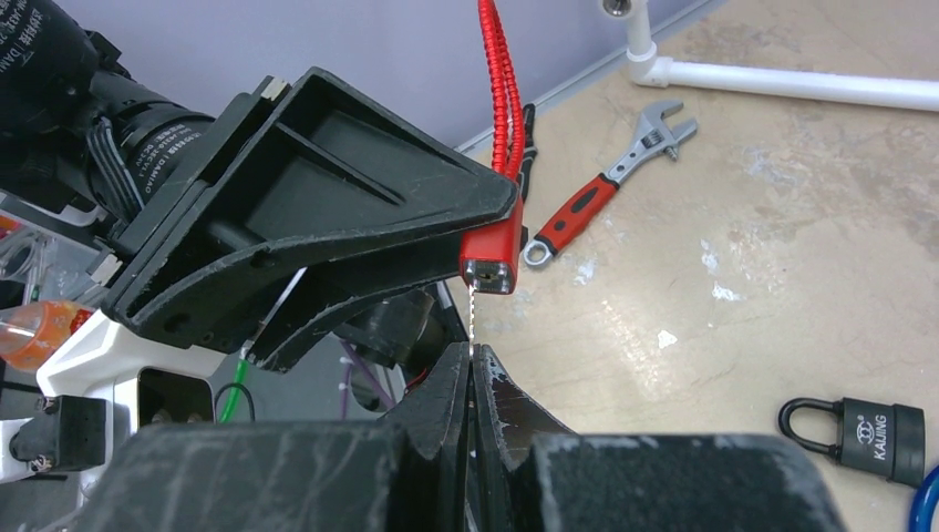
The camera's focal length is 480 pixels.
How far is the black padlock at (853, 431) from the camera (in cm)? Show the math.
Physical size ≈ 5.0 cm
Edges: (846, 465), (860, 400)
Apparent size = sqrt((860 - 846)^2 + (465 - 400)^2) = 66 px
Distance = focal length * physical size / apparent size = 480 * 5.0 / 66 = 36.4 cm
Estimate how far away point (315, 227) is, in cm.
15.7
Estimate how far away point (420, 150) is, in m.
0.161
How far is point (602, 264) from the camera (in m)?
0.515
